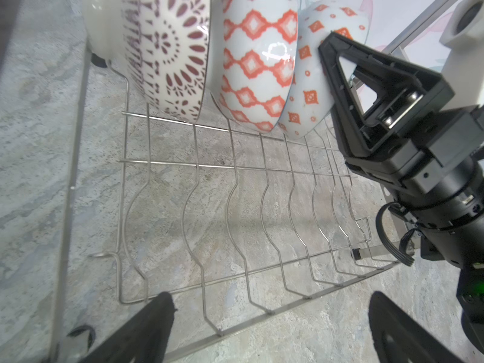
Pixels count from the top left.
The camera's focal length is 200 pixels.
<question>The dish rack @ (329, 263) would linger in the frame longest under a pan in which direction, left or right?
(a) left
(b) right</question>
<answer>b</answer>
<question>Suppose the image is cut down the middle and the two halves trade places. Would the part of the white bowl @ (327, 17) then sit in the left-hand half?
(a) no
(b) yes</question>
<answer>b</answer>
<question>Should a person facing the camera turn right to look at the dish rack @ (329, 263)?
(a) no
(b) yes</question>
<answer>a</answer>
